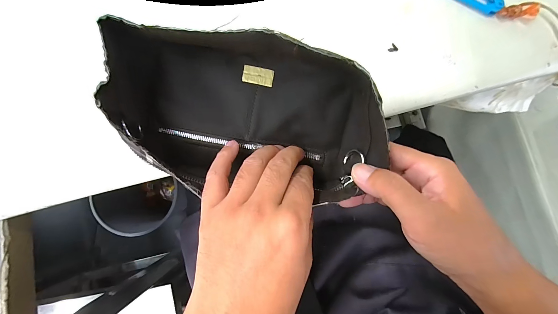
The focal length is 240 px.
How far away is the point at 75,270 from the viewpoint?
1084mm

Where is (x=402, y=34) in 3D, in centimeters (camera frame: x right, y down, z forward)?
(12.7, -12.5, 24.8)

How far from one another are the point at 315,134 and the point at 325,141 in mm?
12

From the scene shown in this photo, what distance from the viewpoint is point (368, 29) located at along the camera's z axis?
0.813 ft

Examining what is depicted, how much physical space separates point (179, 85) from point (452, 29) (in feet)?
0.91

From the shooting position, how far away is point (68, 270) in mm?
1059

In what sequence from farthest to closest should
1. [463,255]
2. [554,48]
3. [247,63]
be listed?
1. [554,48]
2. [247,63]
3. [463,255]

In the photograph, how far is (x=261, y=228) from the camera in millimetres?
147

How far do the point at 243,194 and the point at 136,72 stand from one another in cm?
14.1

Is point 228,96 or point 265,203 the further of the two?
point 228,96

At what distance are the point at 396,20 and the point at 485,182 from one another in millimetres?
540

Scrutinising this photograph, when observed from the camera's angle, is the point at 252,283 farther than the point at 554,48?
No

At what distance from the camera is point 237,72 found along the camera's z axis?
0.22 metres

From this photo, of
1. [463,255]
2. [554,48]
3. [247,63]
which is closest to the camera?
[463,255]

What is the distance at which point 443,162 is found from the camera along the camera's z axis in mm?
188

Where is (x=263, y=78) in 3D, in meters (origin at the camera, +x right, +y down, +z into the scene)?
(-0.015, -0.072, 0.221)

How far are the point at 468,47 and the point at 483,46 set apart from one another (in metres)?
0.02

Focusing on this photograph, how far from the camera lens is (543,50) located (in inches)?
9.69

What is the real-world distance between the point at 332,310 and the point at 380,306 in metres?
0.06

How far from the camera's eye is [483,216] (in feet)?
0.55

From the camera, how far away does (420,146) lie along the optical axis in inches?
23.19

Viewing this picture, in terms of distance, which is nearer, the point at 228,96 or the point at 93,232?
the point at 228,96

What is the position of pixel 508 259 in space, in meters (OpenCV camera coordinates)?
(0.156, 0.070, 0.164)
